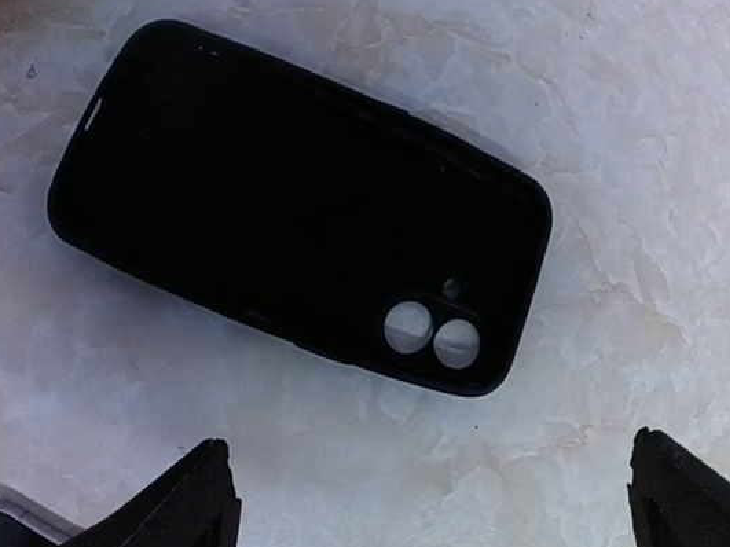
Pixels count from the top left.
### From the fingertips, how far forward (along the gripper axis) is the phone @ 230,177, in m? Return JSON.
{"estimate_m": 0.066}

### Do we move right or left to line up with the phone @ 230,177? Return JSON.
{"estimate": "left"}

